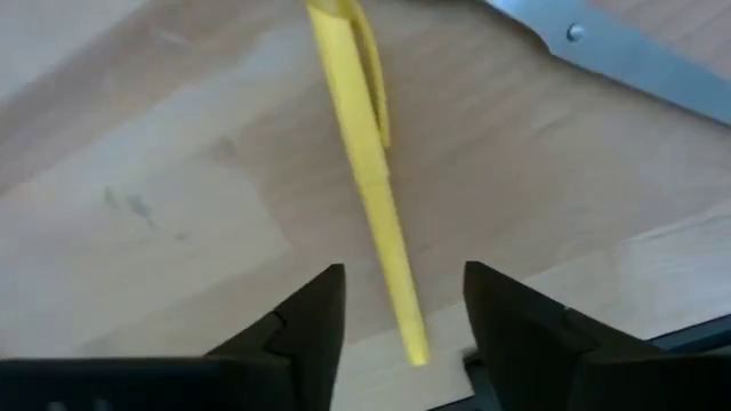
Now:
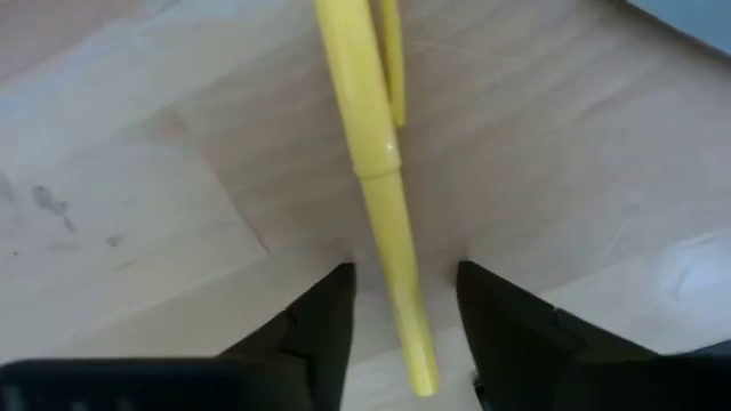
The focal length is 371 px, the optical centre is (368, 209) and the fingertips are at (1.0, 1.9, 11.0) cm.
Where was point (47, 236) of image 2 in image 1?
[135, 233]
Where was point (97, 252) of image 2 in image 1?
[168, 242]
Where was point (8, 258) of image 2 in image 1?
[107, 249]
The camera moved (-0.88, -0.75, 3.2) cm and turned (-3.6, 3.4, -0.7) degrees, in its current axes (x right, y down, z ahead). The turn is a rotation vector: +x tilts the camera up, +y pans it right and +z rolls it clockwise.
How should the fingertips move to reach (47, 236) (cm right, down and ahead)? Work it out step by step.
In image 1: (135, 233)
Lens distortion: small
Corrected for the turn = (135, 233) rotated by (3.6, -3.4, 0.7) degrees = (103, 207)
Disparity in x = 103 - 47 = 56 px
Pixels from centre = 103 - 368 = -265 px
Depth = (focal length · move right - pixels from centre · move ahead) / disparity = (371 · (-0.88) - (-265) · 3.2) / 56 = (-326.48 - (-848)) / 56 = 521.52 / 56 = 9.3 cm
Right of the camera = (x - centre x) · depth / focal length = (47 - 368) · 9.3 / 371 = -8.0 cm
Down from the camera = (y - centre y) · depth / focal length = (236 - 209) · 9.3 / 371 = 0.7 cm
From the fingertips = (right, down, depth) - fingertips = (-8.0, 0.7, 9.3) - (1.0, 1.9, 11.0) = (-9.0, -1.2, -1.7) cm
Would closing now pinch that exact spot? no
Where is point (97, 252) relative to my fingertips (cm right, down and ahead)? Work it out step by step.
In image 1: (168, 242)
Lens distortion: small
Corrected for the turn = (168, 242) rotated by (3.6, -3.4, 0.7) degrees = (139, 217)
Disparity in x = 139 - 97 = 42 px
Pixels from centre = 139 - 368 = -229 px
Depth = (focal length · move right - pixels from centre · move ahead) / disparity = (371 · (-0.88) - (-229) · 3.2) / 42 = (-326.48 - (-732.8)) / 42 = 406.32 / 42 = 9.7 cm
Right of the camera = (x - centre x) · depth / focal length = (97 - 368) · 9.7 / 371 = -7.1 cm
Down from the camera = (y - centre y) · depth / focal length = (252 - 209) · 9.7 / 371 = 1.1 cm
From the fingertips = (right, down, depth) - fingertips = (-7.1, 1.1, 9.7) - (1.0, 1.9, 11.0) = (-8.1, -0.8, -1.3) cm
Would closing now pinch that exact spot? no
